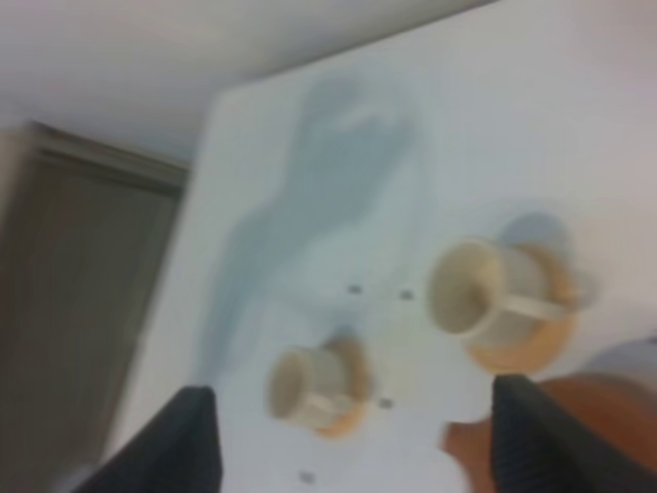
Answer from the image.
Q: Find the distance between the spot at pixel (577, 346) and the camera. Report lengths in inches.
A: 12.1 in
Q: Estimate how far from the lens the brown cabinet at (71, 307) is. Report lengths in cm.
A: 104.1 cm
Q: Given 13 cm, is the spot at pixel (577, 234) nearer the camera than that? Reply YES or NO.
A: NO
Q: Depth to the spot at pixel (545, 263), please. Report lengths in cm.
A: 32.3 cm
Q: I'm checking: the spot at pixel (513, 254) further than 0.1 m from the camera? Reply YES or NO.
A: YES
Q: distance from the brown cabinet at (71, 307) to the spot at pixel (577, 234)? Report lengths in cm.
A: 91.5 cm
